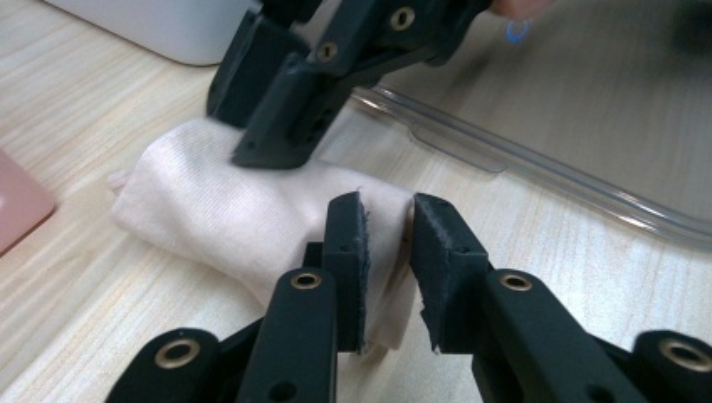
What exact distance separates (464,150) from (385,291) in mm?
86

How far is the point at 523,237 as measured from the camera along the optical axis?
0.448ft

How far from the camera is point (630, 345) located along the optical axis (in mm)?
116

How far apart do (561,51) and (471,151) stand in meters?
0.09

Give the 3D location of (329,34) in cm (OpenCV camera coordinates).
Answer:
(-0.7, -4.4, 9.7)

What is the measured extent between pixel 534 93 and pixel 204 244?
165 millimetres

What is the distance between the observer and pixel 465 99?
0.17m

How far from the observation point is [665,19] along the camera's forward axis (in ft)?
0.69

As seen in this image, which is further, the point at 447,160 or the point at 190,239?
the point at 447,160

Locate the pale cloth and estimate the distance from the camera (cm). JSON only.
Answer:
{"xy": [252, 219], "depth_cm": 9.3}

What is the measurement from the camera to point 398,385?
4.32 inches

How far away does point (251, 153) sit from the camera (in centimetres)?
9.7

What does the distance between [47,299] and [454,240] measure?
13.5cm

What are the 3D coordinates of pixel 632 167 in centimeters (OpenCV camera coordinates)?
(11.6, -1.4, 15.2)

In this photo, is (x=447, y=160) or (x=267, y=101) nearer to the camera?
(x=267, y=101)

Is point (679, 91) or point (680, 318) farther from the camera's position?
point (679, 91)

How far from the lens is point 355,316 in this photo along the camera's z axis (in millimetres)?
71

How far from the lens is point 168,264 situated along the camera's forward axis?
0.13 meters
